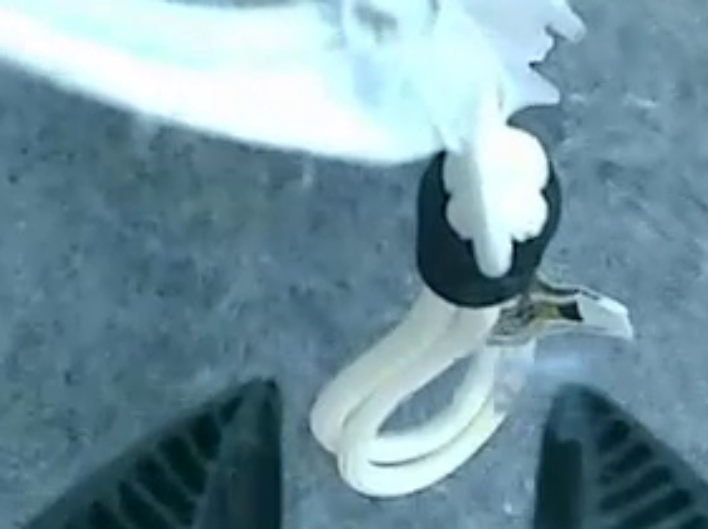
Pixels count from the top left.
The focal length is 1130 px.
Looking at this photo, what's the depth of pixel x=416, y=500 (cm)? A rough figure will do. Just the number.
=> 26
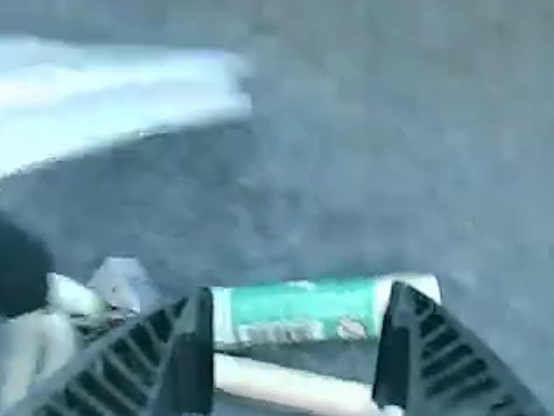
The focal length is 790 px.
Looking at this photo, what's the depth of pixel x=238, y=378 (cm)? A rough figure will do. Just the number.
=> 28
